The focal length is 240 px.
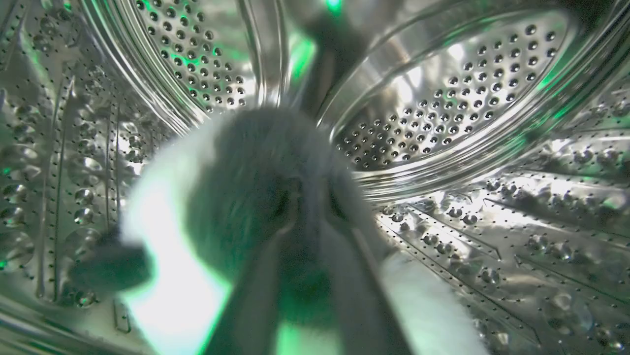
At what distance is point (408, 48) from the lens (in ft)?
0.82

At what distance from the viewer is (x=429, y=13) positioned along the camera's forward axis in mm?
230

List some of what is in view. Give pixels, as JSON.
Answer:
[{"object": "plush laundry", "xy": [236, 187]}]

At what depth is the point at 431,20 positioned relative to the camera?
0.23m
